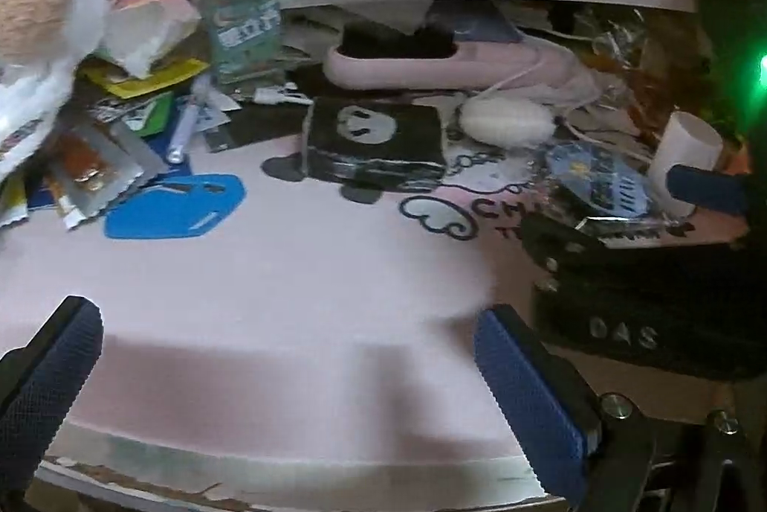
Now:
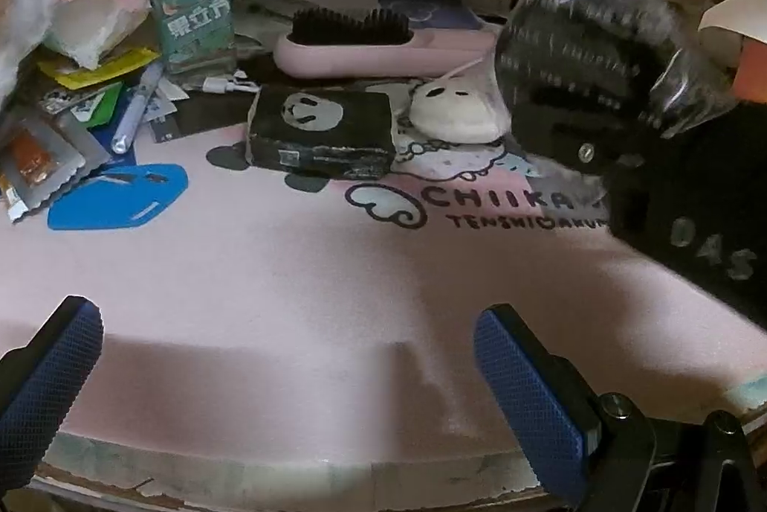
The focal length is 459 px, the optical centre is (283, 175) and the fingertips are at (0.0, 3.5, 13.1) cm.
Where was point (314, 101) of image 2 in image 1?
[367, 114]
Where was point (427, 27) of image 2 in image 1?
[471, 40]
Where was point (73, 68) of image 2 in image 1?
[122, 77]
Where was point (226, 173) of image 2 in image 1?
[282, 184]
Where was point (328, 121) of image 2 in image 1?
[381, 134]
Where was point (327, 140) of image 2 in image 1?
[381, 153]
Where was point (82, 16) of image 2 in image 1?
[132, 25]
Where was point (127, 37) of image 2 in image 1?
[176, 47]
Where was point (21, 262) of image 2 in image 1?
[77, 270]
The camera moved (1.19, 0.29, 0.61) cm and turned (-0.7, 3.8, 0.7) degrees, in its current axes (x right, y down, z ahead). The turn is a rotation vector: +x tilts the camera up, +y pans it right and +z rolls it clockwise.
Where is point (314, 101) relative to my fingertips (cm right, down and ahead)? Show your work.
Match in image 1: (367, 114)
Lens distortion: too large to triangulate
Depth by eye ≈ 24.6 cm
Right of the camera = (x − centre x) × depth / focal length = (314 − 283) × 24.6 / 459 = 1.7 cm
Down from the camera = (y − centre y) × depth / focal length = (101 − 175) × 24.6 / 459 = -4.0 cm
Offset = (right, down, depth) − fingertips = (1.7, -4.0, 24.6) − (0.0, 3.5, 13.1) = (1.7, -7.5, 11.5) cm
Between the fingers? no
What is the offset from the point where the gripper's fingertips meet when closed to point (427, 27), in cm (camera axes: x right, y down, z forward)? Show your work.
Match in image 1: (471, 40)
Lens distortion: too large to triangulate
Depth by eye ≈ 32.4 cm
Right of the camera ≈ 11.0 cm
Down from the camera ≈ -11.2 cm
Offset = (right, down, depth) − fingertips = (11.0, -11.2, 32.4) − (0.0, 3.5, 13.1) = (11.0, -14.7, 19.3) cm
Between the fingers? no
